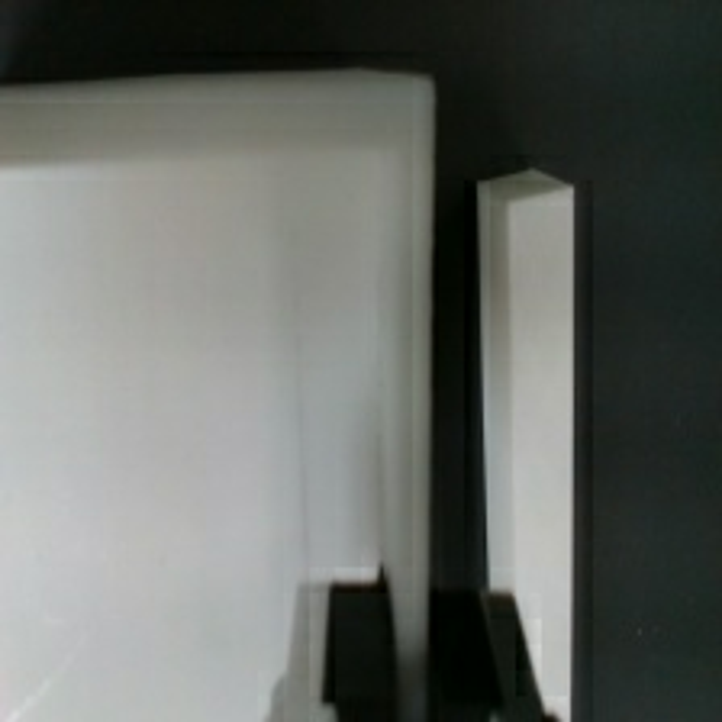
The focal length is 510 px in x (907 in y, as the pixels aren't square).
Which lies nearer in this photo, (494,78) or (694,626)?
(494,78)

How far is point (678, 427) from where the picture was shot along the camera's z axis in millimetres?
209

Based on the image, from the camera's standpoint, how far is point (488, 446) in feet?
0.66

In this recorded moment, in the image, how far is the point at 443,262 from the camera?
17.7 centimetres

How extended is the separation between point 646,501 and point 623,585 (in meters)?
0.02

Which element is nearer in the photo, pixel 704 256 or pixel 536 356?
pixel 536 356

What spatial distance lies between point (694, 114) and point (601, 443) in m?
0.08

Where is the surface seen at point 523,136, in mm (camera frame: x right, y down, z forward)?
(57, -44, 183)

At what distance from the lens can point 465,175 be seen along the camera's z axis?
183 millimetres

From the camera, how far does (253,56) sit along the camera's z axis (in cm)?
16.9

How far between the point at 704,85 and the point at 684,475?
0.09m

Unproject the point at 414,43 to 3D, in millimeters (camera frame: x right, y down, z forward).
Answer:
(16, -60, 174)

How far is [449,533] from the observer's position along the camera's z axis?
19.6cm

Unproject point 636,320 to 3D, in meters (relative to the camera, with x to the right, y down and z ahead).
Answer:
(0.105, -0.008, 0.199)

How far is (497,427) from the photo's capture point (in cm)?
18.6

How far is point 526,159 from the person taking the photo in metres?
0.18

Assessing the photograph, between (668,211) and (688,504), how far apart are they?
0.07 metres

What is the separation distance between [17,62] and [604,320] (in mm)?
212

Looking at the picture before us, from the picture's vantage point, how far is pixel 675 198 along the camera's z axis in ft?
0.63

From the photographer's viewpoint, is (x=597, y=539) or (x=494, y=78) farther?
(x=597, y=539)
